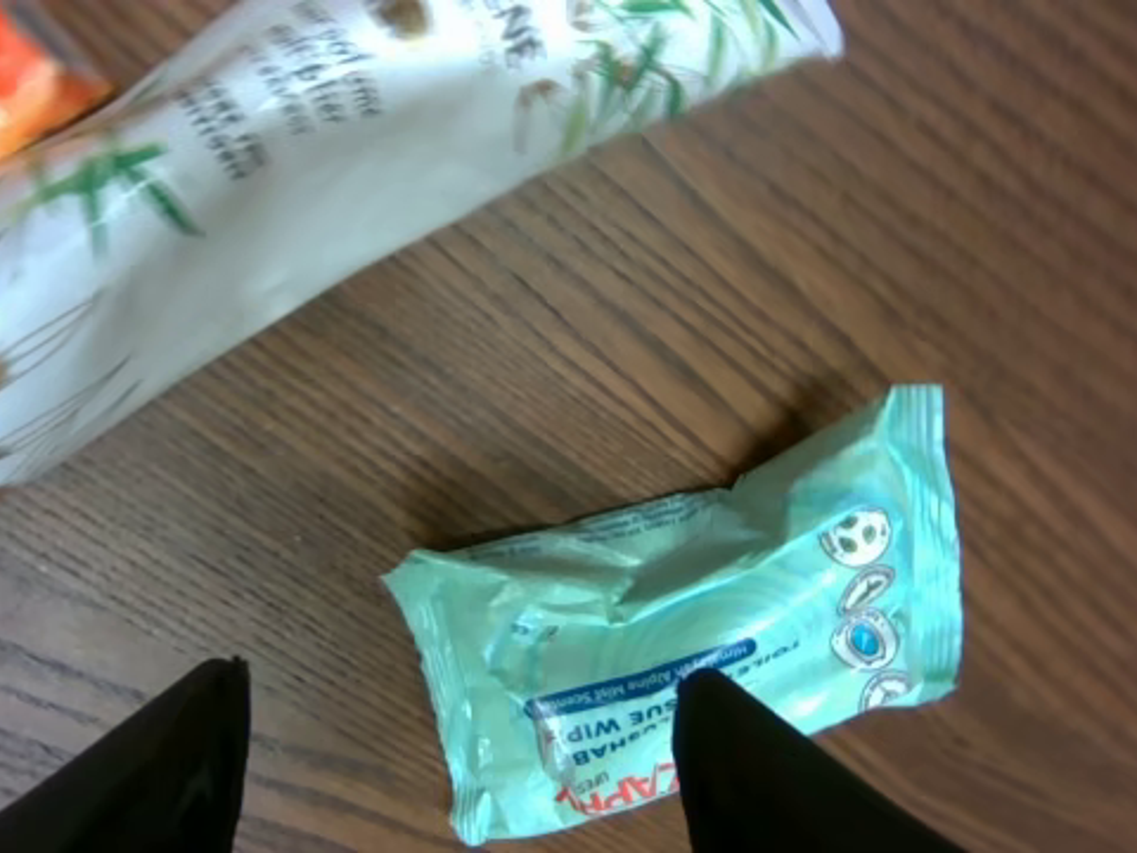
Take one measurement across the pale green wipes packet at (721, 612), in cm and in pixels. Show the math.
Real span ≈ 12.3 cm
Opposite edges: (434, 711), (958, 531)
Span in pixels = √((958 - 434)² + (711 - 531)²) = 554 px
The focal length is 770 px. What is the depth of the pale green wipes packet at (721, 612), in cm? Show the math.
Depth = focal length × real span / span in pixels = 770 × 12.3 / 554 = 17.1 cm
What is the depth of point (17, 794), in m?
0.183
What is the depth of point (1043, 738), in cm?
21.9
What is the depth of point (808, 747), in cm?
7.1
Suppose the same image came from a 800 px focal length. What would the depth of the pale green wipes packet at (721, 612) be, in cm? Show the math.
Depth = focal length × real span / span in pixels = 800 × 12.3 / 554 = 17.8 cm
